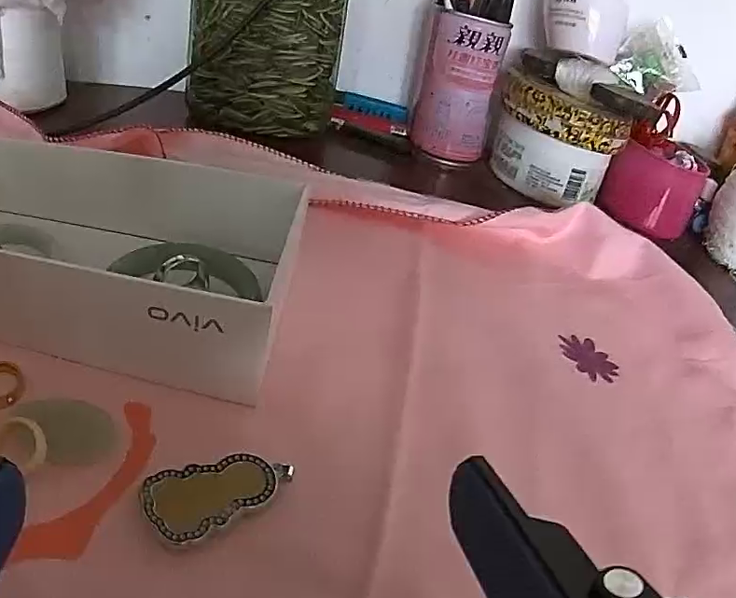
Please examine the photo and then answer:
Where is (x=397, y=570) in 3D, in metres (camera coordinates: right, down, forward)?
(0.012, 0.082, 0.162)

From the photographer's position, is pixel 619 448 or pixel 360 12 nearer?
pixel 619 448

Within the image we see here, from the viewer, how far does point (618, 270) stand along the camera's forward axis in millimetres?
338

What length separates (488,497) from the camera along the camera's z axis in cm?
10.3

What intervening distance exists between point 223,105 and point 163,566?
347 mm

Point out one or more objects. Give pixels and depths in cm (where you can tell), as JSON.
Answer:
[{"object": "gourd-shaped pendant", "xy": [214, 501], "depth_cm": 16.1}, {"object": "pale disc", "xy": [69, 434], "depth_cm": 17.1}, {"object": "green jar", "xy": [270, 28], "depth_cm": 36.6}, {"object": "small pale ring", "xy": [24, 438]}, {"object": "white box", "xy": [74, 299], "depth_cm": 17.9}]

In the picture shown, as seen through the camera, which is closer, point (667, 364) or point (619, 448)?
point (619, 448)

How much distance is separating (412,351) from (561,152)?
9.29 inches

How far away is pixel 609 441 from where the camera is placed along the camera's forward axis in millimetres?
228

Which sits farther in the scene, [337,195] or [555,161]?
[555,161]

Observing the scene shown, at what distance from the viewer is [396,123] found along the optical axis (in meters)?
0.47

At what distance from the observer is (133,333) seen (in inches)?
7.31

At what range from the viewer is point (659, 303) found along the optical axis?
31.9 centimetres

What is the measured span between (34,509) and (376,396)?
130 millimetres

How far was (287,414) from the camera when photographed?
203mm

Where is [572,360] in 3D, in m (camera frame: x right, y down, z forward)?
(0.101, 0.029, 0.266)

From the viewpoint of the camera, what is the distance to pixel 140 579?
139mm
